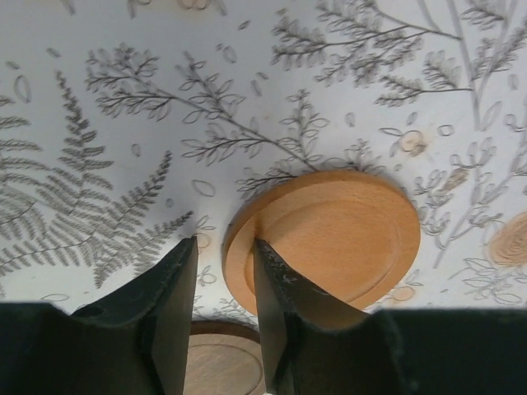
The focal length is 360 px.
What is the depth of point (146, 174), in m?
0.134
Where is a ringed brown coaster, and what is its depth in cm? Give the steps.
Pixel: (335, 218)
Edges: (224, 246), (419, 235)
Size in pixels = sqrt((419 - 224)^2 + (246 - 235)^2) = 195 px
True size ≈ 8.8 cm
Distance = focal length * true size / size in pixels = 360 * 8.8 / 195 = 16.2 cm
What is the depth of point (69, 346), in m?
0.036
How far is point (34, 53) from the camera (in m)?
0.106
